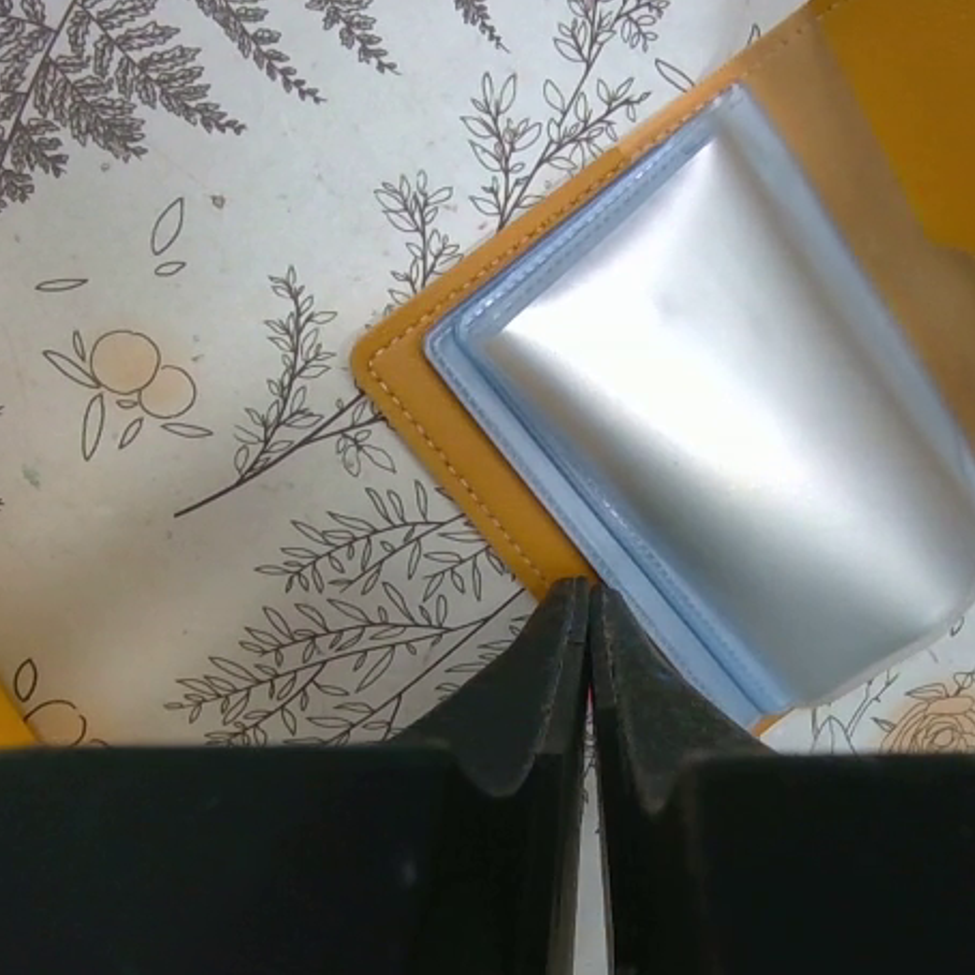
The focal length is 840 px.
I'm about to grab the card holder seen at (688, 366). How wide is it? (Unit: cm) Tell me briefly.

The card holder seen at (688, 366) is approximately 9.6 cm in width.

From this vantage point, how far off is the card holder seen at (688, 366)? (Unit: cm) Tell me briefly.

In camera coordinates, the card holder seen at (688, 366) has a depth of 13.7 cm.

